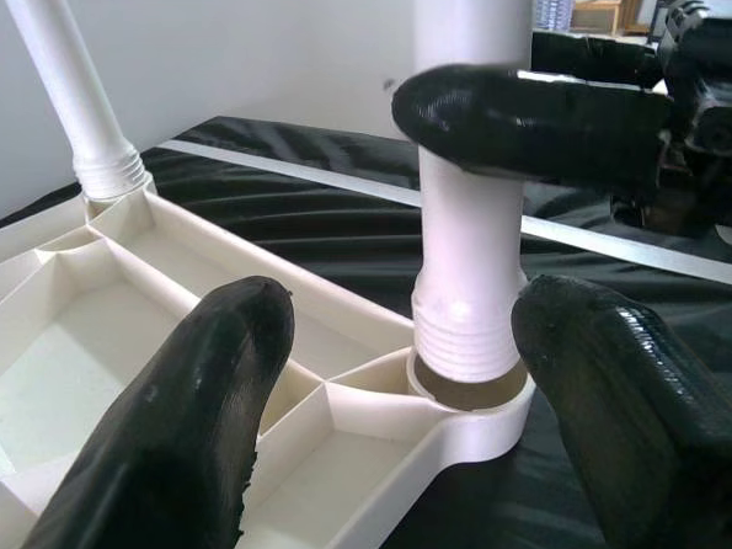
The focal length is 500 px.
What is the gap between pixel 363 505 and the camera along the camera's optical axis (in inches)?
7.20

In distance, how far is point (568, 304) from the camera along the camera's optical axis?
0.082 m

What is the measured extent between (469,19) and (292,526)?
7.20 inches

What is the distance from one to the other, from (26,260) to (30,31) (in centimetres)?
14.3

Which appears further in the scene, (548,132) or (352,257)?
(352,257)

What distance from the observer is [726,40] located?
109 millimetres

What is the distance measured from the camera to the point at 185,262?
343mm

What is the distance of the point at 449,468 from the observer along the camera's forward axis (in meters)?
0.218

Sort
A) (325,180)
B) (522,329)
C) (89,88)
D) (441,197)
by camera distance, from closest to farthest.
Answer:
1. (522,329)
2. (441,197)
3. (89,88)
4. (325,180)

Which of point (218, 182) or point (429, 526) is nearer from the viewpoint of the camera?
point (429, 526)

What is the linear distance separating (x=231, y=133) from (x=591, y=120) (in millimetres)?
572

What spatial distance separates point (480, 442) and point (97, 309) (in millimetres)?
245

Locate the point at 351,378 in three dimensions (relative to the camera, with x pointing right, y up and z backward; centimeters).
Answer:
(-0.7, -4.6, -22.2)

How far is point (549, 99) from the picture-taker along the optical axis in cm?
10.6

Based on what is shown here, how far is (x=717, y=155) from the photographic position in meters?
0.108

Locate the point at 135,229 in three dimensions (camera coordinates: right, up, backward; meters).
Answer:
(-0.174, 0.034, -0.373)

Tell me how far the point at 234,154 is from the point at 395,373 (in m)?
0.410

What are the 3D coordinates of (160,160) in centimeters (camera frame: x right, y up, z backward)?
(-23.5, 13.0, -56.3)

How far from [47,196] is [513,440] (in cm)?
48.6

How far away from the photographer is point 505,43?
119 millimetres

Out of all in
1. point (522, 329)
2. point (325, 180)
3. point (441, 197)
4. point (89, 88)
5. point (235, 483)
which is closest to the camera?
point (235, 483)

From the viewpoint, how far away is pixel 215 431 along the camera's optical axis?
62 mm

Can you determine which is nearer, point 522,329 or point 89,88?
point 522,329
